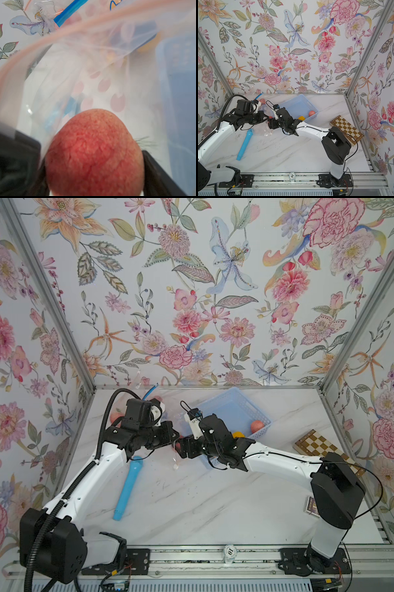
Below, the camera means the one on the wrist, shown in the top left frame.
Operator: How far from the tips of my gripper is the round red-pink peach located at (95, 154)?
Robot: 3.0 centimetres
